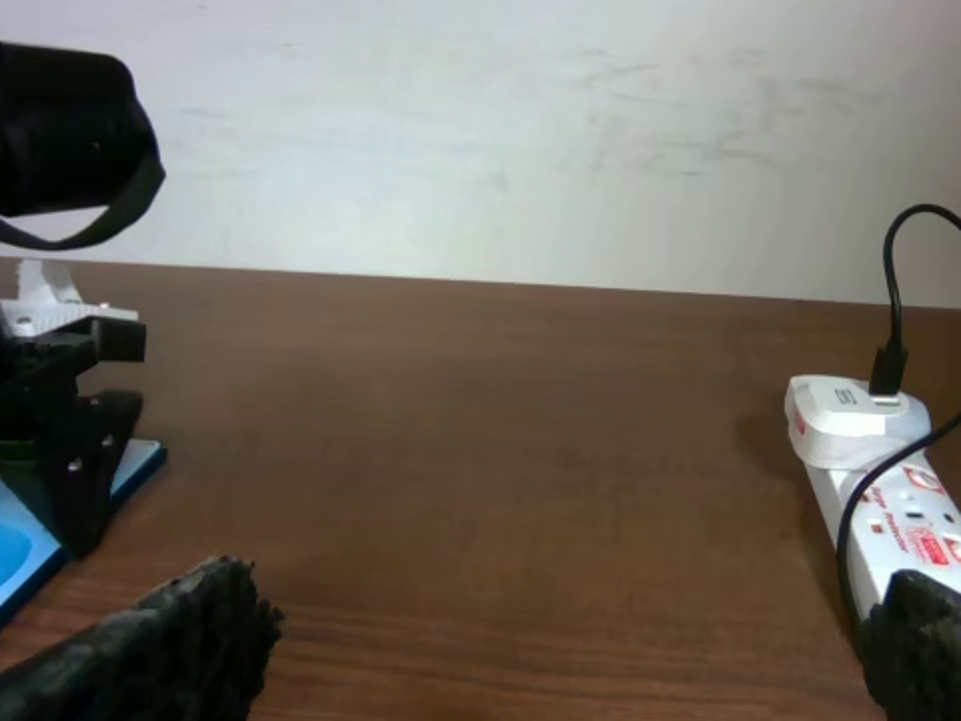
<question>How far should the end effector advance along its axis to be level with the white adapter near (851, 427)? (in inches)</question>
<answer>8.9 in</answer>
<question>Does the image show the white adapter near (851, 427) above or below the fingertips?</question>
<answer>above</answer>
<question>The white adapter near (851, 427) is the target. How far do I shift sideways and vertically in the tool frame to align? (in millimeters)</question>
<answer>147 mm right, then 105 mm down</answer>
